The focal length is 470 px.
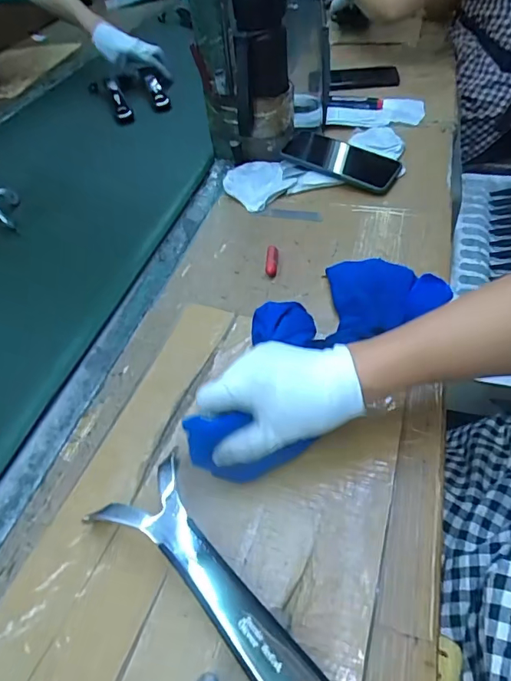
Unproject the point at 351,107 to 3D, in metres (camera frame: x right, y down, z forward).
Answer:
(0.165, -0.402, 0.804)

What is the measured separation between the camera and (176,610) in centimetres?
31.4

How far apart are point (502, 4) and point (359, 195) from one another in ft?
1.931

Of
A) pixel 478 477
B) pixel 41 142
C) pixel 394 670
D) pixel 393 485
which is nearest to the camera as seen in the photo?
pixel 394 670

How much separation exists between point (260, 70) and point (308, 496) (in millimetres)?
542

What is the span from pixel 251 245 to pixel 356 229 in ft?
0.450

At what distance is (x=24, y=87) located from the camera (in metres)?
1.090

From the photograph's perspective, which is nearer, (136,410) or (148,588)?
(148,588)

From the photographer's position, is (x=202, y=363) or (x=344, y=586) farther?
(x=202, y=363)

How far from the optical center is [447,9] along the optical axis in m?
1.017

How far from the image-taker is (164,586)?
0.324 metres

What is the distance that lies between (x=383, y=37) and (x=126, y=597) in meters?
1.237

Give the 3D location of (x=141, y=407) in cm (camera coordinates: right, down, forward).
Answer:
(-10.4, 6.1, 42.5)

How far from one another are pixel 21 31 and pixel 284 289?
146.4cm

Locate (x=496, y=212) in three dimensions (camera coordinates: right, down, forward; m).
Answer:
(0.458, -0.243, 0.888)

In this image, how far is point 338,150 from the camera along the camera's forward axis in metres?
0.695

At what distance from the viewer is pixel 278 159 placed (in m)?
0.680

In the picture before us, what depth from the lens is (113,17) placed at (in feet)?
5.129

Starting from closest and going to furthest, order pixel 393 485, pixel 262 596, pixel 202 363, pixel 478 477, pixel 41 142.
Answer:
1. pixel 262 596
2. pixel 393 485
3. pixel 478 477
4. pixel 202 363
5. pixel 41 142

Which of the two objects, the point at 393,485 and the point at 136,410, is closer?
the point at 393,485

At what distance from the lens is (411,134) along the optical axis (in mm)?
738

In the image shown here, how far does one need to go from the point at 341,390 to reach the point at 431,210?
1.260ft

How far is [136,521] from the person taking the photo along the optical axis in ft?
1.068
